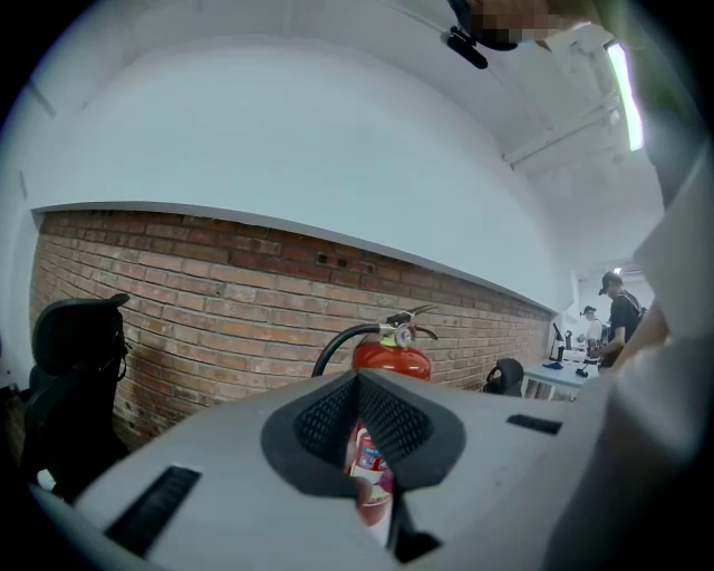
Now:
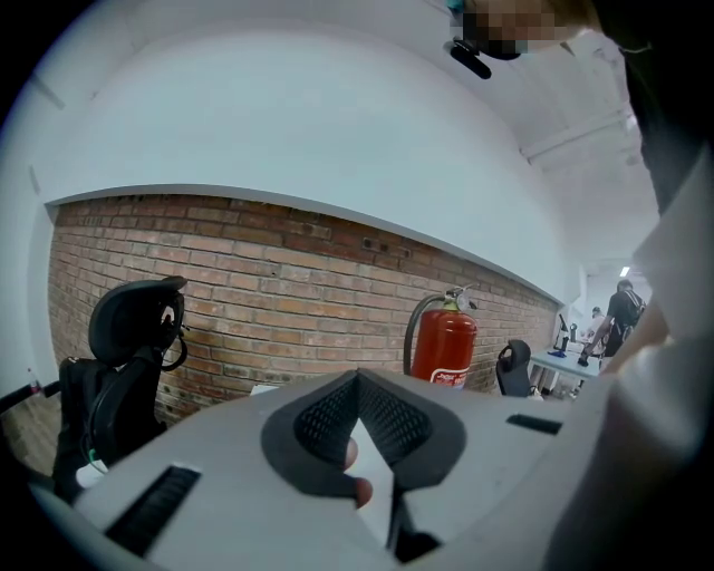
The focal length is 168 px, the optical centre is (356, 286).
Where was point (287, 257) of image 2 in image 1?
[232, 275]
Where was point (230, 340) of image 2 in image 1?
[179, 362]
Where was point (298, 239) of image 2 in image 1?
[245, 255]
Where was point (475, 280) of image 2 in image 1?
[456, 295]
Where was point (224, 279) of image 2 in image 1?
[173, 298]
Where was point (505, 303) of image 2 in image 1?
[493, 319]
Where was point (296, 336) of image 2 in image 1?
[242, 362]
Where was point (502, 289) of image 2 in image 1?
[488, 303]
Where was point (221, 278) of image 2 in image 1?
[170, 296]
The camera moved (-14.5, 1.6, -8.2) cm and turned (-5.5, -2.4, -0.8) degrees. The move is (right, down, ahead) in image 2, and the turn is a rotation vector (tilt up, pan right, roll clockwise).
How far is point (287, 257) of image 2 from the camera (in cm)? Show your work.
In image 1: (232, 275)
Lens distortion: too large to triangulate
Estimated depth ≈ 59.7 cm
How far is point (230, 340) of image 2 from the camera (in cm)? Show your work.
In image 1: (179, 362)
Lens distortion: too large to triangulate
Estimated depth ≈ 53.5 cm
